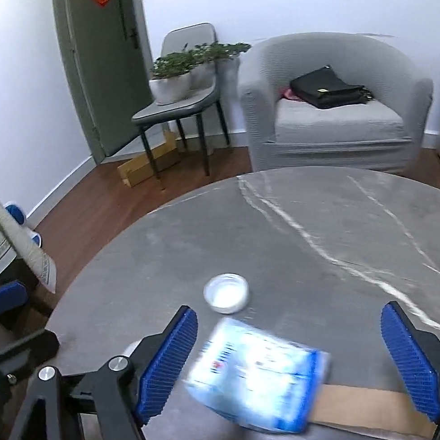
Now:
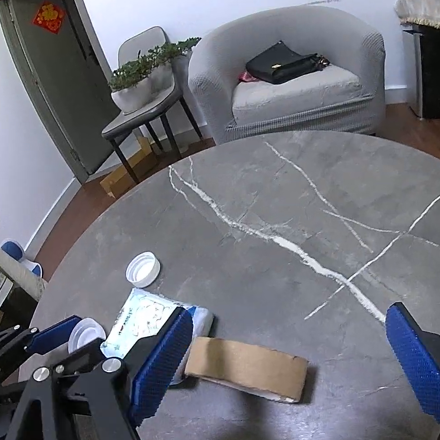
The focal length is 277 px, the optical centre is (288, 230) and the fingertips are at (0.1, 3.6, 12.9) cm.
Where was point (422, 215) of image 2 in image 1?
out of view
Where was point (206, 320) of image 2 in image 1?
[327, 365]
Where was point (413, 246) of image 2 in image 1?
out of view
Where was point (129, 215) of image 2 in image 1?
[194, 223]
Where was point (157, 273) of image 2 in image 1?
[247, 300]
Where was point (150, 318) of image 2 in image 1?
[261, 358]
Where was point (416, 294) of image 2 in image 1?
out of view
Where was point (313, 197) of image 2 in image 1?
[410, 247]
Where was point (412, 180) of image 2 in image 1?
out of view
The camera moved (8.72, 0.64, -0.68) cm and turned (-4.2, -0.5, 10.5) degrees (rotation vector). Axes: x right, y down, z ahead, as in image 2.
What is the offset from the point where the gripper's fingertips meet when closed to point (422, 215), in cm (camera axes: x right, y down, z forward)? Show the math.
Match in image 1: out of view, so can't triangulate
Estimated depth ≈ 18.7 cm
Right of the camera ≈ 9.9 cm
Down from the camera ≈ -1.1 cm
From the fingertips = (right, down, depth) − fingertips = (9.9, -1.1, 18.7) − (0.1, 3.6, 12.9) = (9.8, -4.7, 5.8) cm
If I closed now, would that point be between the fingertips? no
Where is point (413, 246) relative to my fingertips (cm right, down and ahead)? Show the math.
Match in image 1: out of view, so can't triangulate
Estimated depth ≈ 17.1 cm
Right of the camera ≈ 8.3 cm
Down from the camera ≈ 1.1 cm
From the fingertips = (right, down, depth) − fingertips = (8.3, 1.1, 17.1) − (0.1, 3.6, 12.9) = (8.2, -2.5, 4.2) cm
If I closed now, would that point be between the fingertips? no
